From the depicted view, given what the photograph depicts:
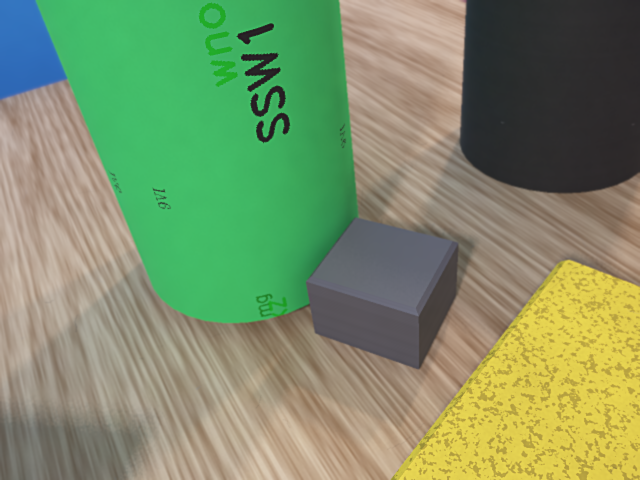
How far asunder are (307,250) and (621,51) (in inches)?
4.68

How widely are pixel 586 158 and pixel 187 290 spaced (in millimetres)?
148

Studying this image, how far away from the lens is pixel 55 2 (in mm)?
131

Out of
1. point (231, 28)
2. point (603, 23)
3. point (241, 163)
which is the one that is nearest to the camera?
point (231, 28)

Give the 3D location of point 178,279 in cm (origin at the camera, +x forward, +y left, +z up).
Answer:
(17.9, 4.2, -1.2)

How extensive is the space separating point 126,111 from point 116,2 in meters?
0.03

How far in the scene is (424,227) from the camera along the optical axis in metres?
0.22

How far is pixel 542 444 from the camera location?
12.5 centimetres

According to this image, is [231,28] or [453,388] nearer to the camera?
[231,28]

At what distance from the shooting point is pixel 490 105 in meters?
0.22

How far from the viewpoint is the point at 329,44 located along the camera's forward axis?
0.498 feet

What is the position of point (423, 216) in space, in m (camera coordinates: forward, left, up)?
(0.225, -0.039, 0.009)

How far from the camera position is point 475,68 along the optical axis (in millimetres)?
222

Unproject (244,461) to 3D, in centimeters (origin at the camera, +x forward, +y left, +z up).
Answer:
(15.6, 2.0, -5.8)

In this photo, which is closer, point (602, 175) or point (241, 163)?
point (241, 163)

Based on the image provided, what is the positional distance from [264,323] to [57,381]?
0.07 meters

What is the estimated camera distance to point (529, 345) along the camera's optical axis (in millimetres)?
144

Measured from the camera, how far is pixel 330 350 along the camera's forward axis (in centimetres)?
18.1

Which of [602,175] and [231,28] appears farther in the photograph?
[602,175]

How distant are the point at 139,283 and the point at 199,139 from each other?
0.290 ft

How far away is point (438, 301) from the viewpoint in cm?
17.1

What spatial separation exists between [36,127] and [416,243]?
0.24m

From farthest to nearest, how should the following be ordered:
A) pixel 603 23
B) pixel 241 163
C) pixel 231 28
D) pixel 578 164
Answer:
pixel 578 164 → pixel 603 23 → pixel 241 163 → pixel 231 28
